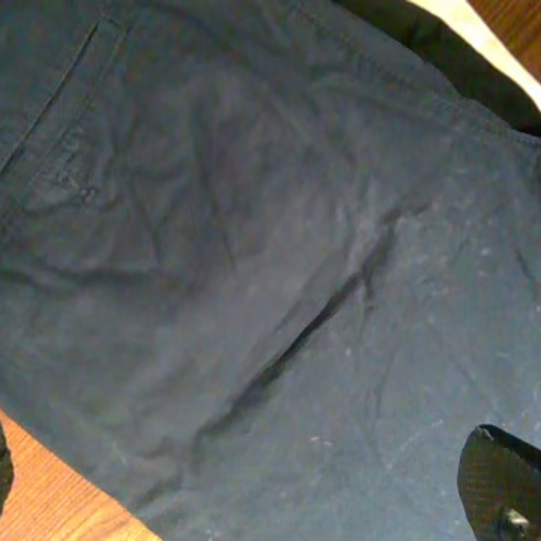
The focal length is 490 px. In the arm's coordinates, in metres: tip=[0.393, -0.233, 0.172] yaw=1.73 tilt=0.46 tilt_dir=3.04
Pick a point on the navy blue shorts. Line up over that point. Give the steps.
Navy blue shorts: at (254, 239)
Going straight down, the gripper lands at: (197, 338)
Error right in the picture ~ 0.029 m
Error up in the picture ~ 0.052 m
Picture right, in the arm's axes = (cos(yaw), sin(yaw)) = (cos(1.73), sin(1.73)) = (-0.159, 0.987)
Picture up, in the arm's axes = (-sin(yaw), cos(yaw)) = (-0.987, -0.159)
Move = error right * picture right + error up * picture up = 0.029 * (-0.159, 0.987) + 0.052 * (-0.987, -0.159) = (-0.056, 0.020) m
Goal = tip + move = (0.393, -0.233) + (-0.056, 0.020) = (0.337, -0.213) m
Distance to move = sqrt((-0.056)**2 + 0.020**2) = 0.059 m
Lined up to begin with (within 0.02 m)? 0.059 >= 0.02, so no
